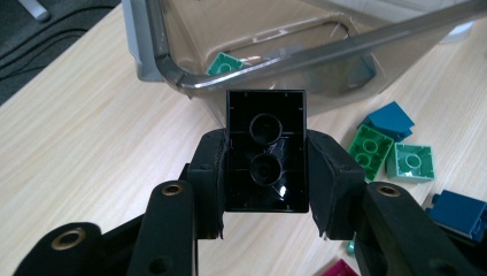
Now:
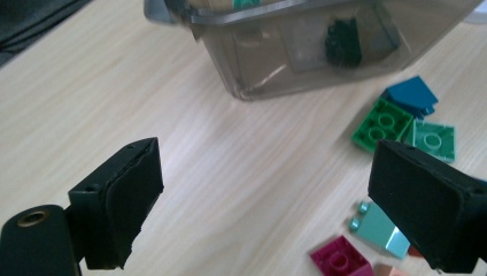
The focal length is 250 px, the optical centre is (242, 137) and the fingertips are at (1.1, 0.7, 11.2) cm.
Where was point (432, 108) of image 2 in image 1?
[409, 131]
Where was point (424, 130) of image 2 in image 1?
[404, 150]
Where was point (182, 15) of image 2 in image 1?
[176, 83]
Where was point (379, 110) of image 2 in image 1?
[363, 136]
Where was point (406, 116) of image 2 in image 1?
[387, 140]
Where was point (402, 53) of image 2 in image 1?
[379, 78]
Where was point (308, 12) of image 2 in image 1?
[292, 73]
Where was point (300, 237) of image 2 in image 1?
[302, 264]
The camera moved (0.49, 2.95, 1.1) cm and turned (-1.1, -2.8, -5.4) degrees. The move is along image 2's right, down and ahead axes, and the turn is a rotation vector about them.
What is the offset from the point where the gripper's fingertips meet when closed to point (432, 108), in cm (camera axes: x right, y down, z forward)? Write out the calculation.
Match in image 1: (409, 131)
Lens distortion: small
Corrected for the turn = (409, 131) rotated by (1.1, 2.8, 5.4) degrees = (427, 143)
Shift in y = 143 - 108 = 35 px
Pixels from centre = 143 - 137 = 6 px
Depth = (focal length × move down - pixels from centre × move ahead) / shift = (250 × 2.95 - 6 × 1.1) / 35 = (737.5 - 6.6) / 35 = 730.9 / 35 = 20.9 cm
Right of the camera ≈ 16.1 cm
Down from the camera ≈ -2.4 cm
Offset = (right, down, depth) - fingertips = (16.1, -2.4, 20.9) - (1.1, 0.7, 11.2) = (15.0, -3.1, 9.7) cm
Between the fingers? no
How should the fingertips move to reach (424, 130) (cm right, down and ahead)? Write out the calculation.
Match in image 1: (404, 150)
Lens distortion: small
Corrected for the turn = (404, 150) rotated by (1.1, 2.8, 5.4) degrees = (420, 162)
Shift in y = 162 - 130 = 32 px
Pixels from centre = 162 - 137 = 25 px
Depth = (focal length × move down - pixels from centre × move ahead) / shift = (250 × 2.95 - 25 × 1.1) / 32 = (737.5 - 27.5) / 32 = 710 / 32 = 22.2 cm
Right of the camera ≈ 16.4 cm
Down from the camera ≈ -0.6 cm
Offset = (right, down, depth) - fingertips = (16.4, -0.6, 22.2) - (1.1, 0.7, 11.2) = (15.3, -1.3, 11.0) cm
Between the fingers? no
